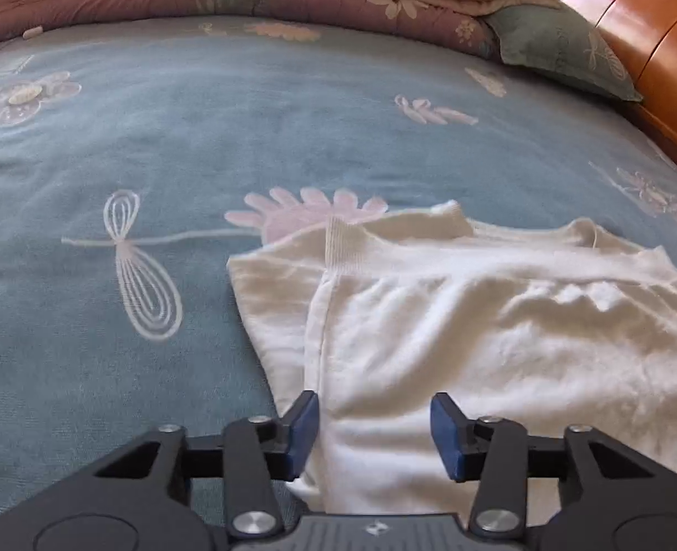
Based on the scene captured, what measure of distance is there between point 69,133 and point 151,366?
0.962 ft

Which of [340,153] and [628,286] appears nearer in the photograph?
[628,286]

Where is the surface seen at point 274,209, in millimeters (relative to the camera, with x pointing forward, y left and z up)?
(295, 46, 48)

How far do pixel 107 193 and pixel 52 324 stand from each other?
12.2 centimetres

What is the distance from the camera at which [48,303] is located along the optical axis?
0.200 meters

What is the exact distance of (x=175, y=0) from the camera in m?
0.691

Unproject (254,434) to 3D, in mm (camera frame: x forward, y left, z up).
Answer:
(93, 21, -38)

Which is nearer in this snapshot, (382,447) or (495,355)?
(382,447)

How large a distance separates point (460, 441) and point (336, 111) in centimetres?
42.0

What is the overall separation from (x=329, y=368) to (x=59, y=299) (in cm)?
16.6

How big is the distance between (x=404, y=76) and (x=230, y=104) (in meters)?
0.306

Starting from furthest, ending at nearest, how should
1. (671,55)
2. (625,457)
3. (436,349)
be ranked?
1. (671,55)
2. (436,349)
3. (625,457)

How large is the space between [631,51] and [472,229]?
1.076m

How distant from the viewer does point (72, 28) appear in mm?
644

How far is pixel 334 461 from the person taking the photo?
15.0cm

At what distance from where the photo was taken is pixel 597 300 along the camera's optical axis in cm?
25.3

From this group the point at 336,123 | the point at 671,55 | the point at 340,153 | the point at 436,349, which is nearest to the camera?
the point at 436,349

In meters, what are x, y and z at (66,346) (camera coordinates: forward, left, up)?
(0.186, 0.148, -0.035)

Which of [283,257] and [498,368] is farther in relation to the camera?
[283,257]

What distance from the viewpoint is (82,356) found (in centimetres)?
18.4

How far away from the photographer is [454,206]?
31.1 centimetres

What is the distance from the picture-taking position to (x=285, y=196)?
310 mm

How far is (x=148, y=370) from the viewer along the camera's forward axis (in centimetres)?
18.8
